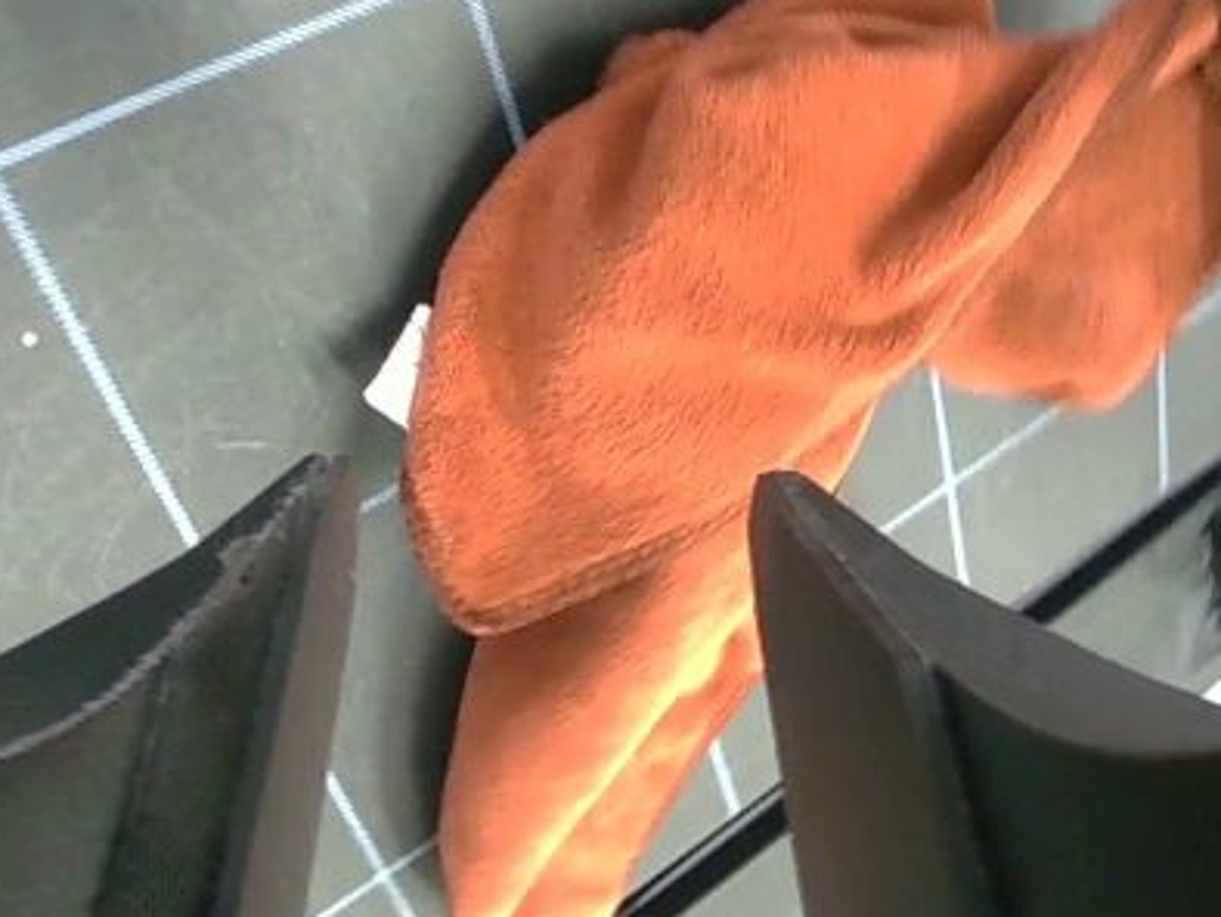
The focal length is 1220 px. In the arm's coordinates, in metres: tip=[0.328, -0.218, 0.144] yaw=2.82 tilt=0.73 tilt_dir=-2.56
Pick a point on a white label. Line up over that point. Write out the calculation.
White label: pixel (385, 394)
Going straight down, the gripper lands at: (256, 244)
Offset right in the image ≈ 0.024 m
Offset up in the image ≈ -0.037 m
Image right, in the arm's axes = (cos(yaw), sin(yaw)) = (cos(2.82), sin(2.82)) = (-0.949, 0.316)
Image up, in the arm's axes = (-sin(yaw), cos(yaw)) = (-0.316, -0.949)
Move = offset right * image right + offset up * image up = 0.024 * (-0.949, 0.316) + (-0.037) * (-0.316, -0.949) = (-0.011, 0.043) m
New position = tip + move = (0.328, -0.218) + (-0.011, 0.043) = (0.317, -0.175) m
Distance to move = sqrt((-0.011)^2 + 0.043^2) = 0.044 m
Lined up already (within 0.02 m)? 0.044 >= 0.02, so no
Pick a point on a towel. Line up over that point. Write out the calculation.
Towel: pixel (841, 187)
Going straight down, the gripper lands at: (256, 244)
Offset right in the image ≈ 0.104 m
Offset up in the image ≈ 0.014 m
Image right, in the arm's axes = (cos(yaw), sin(yaw)) = (cos(2.82), sin(2.82)) = (-0.949, 0.316)
Image up, in the arm's axes = (-sin(yaw), cos(yaw)) = (-0.316, -0.949)
Move = offset right * image right + offset up * image up = 0.104 * (-0.949, 0.316) + 0.014 * (-0.316, -0.949) = (-0.103, 0.020) m
New position = tip + move = (0.328, -0.218) + (-0.103, 0.020) = (0.225, -0.198) m
Distance to move = sqrt((-0.103)^2 + 0.020^2) = 0.105 m
Lined up already (within 0.02 m)? 0.105 >= 0.02, so no
